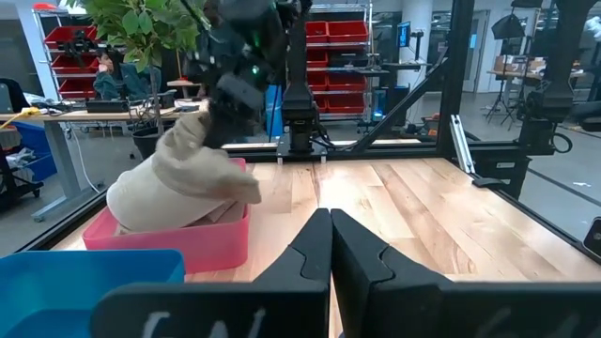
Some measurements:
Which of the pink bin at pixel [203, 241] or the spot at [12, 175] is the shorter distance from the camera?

pink bin at pixel [203, 241]

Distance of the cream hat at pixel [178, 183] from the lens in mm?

373

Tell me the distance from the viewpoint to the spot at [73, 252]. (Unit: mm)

310

